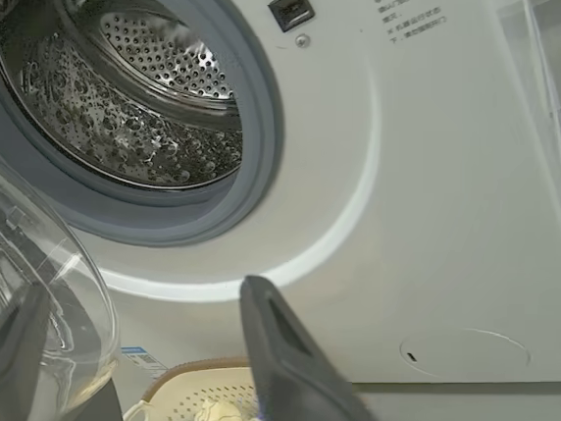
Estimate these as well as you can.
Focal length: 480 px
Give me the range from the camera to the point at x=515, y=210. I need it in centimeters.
Close to 37.1 cm.
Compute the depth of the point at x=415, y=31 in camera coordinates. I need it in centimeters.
The camera is 29.2 cm from the point at x=415, y=31.
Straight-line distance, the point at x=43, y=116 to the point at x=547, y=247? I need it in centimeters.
48.5 cm
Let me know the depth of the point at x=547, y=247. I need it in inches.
That's 15.4 in.
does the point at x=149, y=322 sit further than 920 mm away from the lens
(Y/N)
N.
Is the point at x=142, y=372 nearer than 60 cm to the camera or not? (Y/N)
N.
